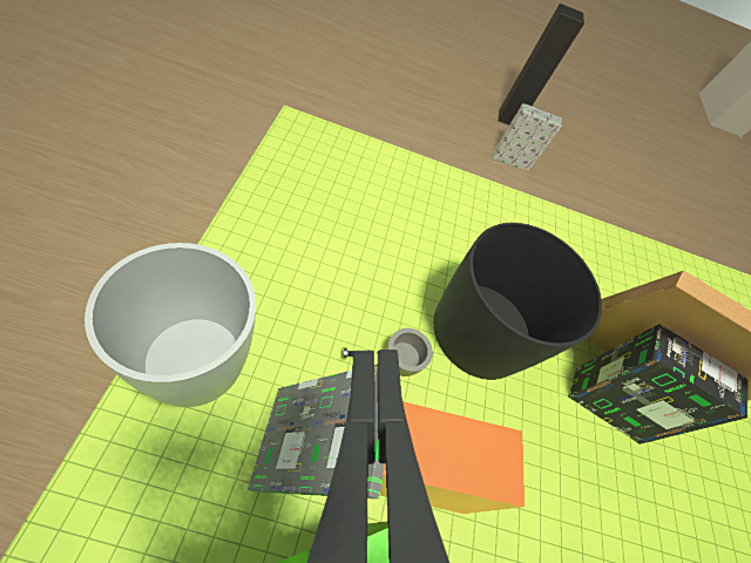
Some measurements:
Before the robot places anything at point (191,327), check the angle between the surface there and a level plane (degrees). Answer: about 0 degrees
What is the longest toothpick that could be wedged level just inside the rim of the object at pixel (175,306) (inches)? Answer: about 3.5 inches
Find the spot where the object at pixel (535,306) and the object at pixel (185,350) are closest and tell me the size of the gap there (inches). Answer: about 6.2 inches
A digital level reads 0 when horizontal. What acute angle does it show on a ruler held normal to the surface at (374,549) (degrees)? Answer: about 90 degrees
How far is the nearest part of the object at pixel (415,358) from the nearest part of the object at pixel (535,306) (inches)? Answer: about 0.6 inches
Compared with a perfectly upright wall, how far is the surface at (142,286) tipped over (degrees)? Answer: about 4 degrees
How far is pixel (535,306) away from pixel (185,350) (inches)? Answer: about 12.6 inches
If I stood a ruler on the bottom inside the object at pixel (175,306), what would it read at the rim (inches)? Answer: about 3.6 inches
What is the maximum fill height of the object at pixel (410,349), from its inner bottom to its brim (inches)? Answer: about 0.7 inches
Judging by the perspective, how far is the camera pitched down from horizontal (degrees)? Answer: about 56 degrees
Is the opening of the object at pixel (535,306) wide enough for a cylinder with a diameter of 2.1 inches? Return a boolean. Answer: true
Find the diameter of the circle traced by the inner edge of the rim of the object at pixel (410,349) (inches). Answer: about 1.2 inches
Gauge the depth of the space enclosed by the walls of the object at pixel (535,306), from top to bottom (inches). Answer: about 3.6 inches
